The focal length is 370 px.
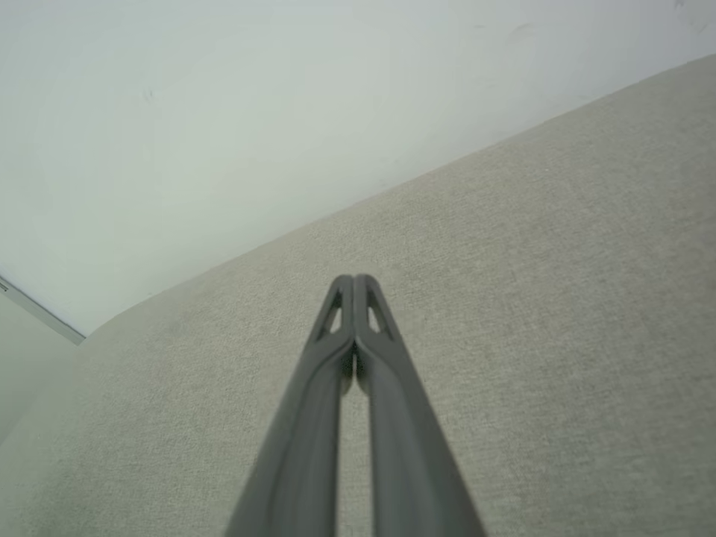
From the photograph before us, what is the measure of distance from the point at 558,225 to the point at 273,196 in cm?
52.5

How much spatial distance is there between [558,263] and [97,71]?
72.9cm

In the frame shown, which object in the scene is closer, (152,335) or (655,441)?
(655,441)

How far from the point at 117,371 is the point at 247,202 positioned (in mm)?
364

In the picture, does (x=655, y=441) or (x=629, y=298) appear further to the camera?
(x=629, y=298)

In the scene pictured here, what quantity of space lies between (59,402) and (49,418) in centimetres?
2.7

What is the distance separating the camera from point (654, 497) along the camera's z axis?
14.5 cm

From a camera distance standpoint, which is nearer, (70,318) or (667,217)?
(667,217)

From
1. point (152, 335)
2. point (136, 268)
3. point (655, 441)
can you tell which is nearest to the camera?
point (655, 441)

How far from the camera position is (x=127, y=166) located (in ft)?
2.220

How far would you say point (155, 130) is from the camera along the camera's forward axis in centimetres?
62.8

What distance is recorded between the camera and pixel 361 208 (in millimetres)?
471

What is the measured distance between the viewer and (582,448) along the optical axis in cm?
16.8

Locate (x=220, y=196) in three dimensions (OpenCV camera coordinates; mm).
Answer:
(-264, -139, 694)

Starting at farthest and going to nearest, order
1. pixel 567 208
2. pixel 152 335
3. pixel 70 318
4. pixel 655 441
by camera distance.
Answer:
pixel 70 318
pixel 152 335
pixel 567 208
pixel 655 441

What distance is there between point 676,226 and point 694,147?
0.293 ft

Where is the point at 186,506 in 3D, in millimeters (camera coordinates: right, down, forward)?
(-121, 168, 251)

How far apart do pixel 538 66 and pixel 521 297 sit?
43.5 cm

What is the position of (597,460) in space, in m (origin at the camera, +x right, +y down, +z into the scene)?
(0.108, 0.087, 0.162)

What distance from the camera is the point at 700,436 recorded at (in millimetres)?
150

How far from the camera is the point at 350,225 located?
1.446ft

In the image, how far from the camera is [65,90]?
59.8 cm

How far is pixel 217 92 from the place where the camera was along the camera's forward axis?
58.0 centimetres
